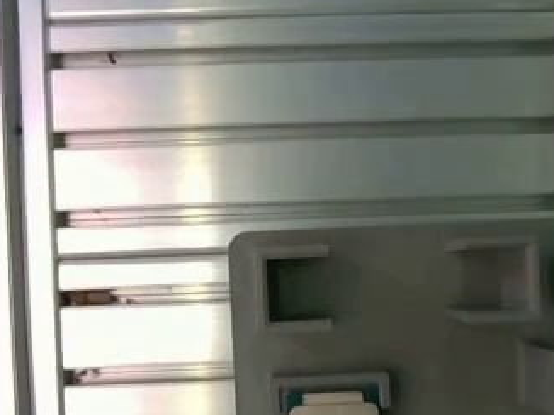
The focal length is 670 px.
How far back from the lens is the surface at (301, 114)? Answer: It's about 34.3 centimeters away.
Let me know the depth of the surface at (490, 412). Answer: 32.4 centimeters or so.
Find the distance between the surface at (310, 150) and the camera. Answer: I'd say 34.2 centimeters.
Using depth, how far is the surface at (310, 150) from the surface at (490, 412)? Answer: It comes to 15.9 centimeters.
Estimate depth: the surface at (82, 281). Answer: Approximately 34.0 centimeters.
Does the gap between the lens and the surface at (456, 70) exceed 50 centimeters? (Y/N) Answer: N
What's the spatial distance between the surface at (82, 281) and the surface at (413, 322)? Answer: The distance is about 16.7 centimeters.
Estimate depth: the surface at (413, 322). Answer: It's 32.8 centimeters away.
